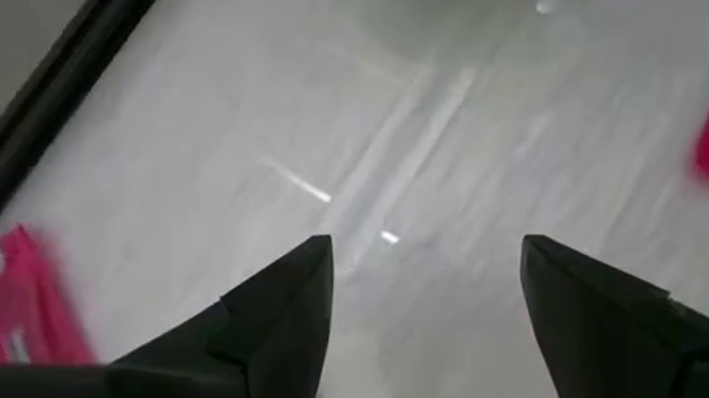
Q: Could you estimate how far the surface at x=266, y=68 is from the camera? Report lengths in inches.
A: 11.1in
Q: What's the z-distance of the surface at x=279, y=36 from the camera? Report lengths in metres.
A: 0.283m
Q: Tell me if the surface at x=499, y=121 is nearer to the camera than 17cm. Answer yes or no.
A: No
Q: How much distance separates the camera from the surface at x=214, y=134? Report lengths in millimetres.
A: 280mm
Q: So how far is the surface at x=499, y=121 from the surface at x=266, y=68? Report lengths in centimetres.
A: 13.0cm
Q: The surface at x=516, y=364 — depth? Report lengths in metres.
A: 0.249m
